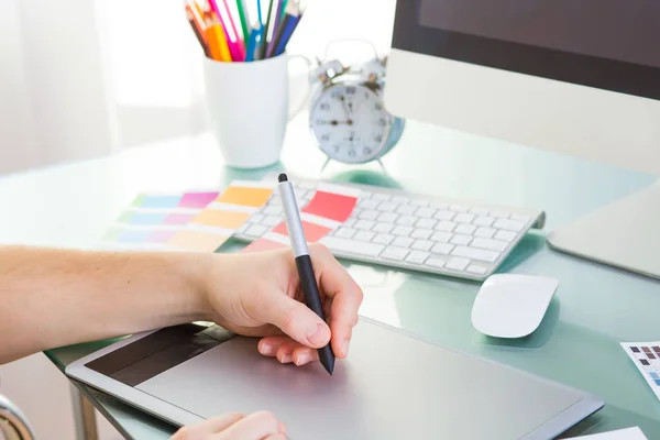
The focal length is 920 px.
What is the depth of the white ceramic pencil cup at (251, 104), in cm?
112.0
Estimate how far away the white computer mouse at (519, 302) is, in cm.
78.0
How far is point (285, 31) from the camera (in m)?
1.10
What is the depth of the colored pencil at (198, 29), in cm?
110.0
